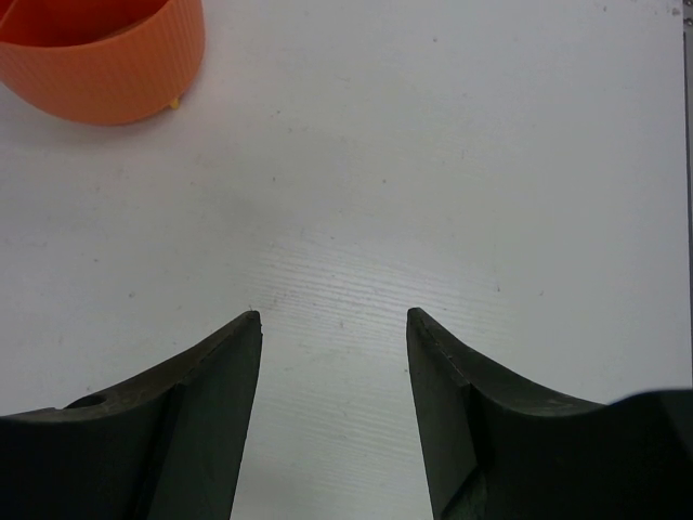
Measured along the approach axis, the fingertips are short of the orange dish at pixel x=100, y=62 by 6.3 inches.
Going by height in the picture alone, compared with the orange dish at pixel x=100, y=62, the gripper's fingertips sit lower.
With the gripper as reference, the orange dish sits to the left.
